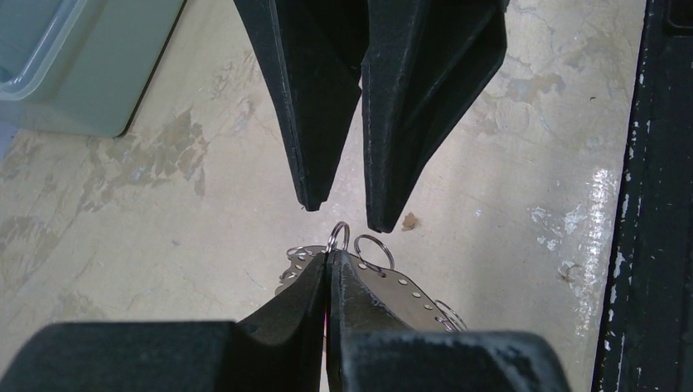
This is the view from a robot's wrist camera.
Pixel (298, 292) is at a depth of 10 cm.
Measured from the camera, pixel (228, 262) is 34 cm away.
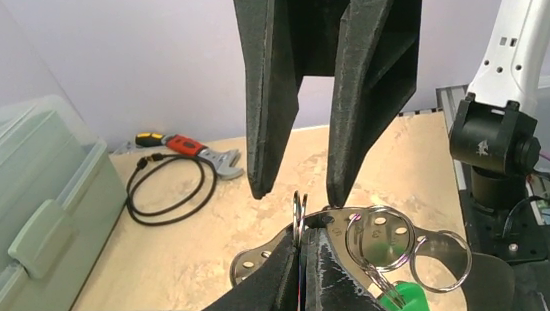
Pixel (93, 186) is at a depth of 68 cm.
Measured from the camera, pixel (504, 179) is 44 cm away.
